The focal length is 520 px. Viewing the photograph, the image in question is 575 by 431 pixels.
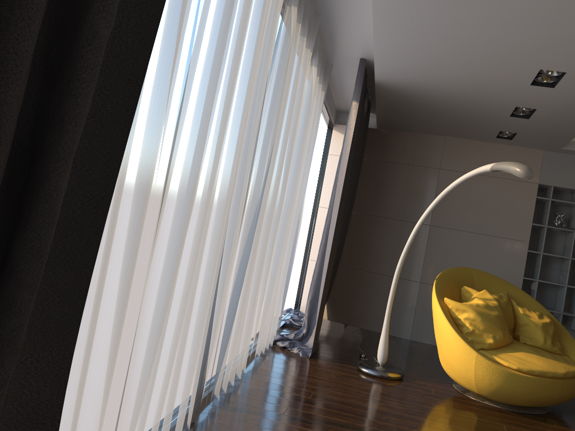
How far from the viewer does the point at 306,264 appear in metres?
6.79

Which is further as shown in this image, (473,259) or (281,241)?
(473,259)

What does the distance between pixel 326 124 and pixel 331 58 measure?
5.18 ft

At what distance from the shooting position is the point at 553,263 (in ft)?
19.7

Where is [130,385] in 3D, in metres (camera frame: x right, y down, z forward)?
(-0.55, 0.60, 1.89)

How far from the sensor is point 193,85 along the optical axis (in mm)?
1972

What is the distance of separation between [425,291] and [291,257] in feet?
6.79

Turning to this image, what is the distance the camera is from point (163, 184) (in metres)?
1.82

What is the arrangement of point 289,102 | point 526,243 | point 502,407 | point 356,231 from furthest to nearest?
point 356,231
point 526,243
point 502,407
point 289,102

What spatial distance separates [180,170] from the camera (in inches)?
77.0

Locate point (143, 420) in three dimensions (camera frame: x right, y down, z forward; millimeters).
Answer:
(-535, 770, 2016)

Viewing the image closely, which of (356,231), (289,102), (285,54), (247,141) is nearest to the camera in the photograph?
(247,141)

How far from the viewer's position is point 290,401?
10.8 feet

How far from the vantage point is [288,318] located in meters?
5.95

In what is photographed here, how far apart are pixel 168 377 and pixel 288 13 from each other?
2.15 m

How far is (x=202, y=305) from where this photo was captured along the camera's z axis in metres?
2.44

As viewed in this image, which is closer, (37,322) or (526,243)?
(37,322)

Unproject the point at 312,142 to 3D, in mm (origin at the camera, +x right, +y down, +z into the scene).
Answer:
(239, -692, 4840)

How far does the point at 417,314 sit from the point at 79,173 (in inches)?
216

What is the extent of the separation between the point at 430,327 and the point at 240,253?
374cm

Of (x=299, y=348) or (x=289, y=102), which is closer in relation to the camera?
(x=289, y=102)

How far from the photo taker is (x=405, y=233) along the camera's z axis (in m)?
6.19

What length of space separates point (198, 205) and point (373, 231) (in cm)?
442
